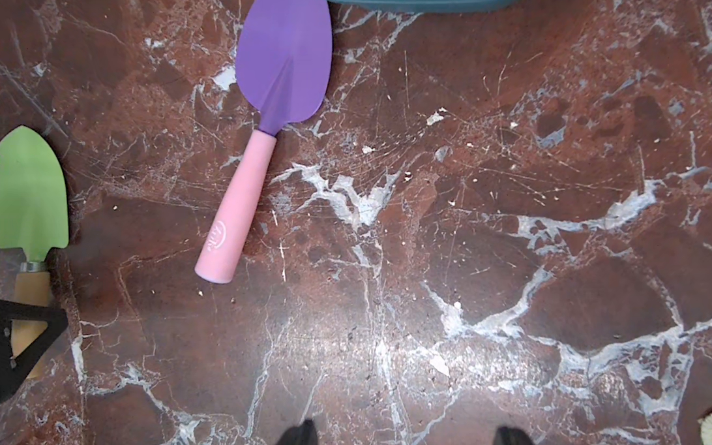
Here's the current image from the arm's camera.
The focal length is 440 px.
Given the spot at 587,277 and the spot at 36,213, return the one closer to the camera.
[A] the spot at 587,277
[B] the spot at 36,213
[A] the spot at 587,277
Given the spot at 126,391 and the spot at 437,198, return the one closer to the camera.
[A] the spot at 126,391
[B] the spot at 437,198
[B] the spot at 437,198
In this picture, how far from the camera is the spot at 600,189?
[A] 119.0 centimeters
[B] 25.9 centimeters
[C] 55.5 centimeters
[B] 25.9 centimeters
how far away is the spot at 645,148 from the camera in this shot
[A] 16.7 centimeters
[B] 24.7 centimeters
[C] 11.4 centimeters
[B] 24.7 centimeters
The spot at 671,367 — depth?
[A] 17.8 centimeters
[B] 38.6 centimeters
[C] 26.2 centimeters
[C] 26.2 centimeters
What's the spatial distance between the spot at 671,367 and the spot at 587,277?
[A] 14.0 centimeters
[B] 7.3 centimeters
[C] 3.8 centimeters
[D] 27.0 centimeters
[B] 7.3 centimeters
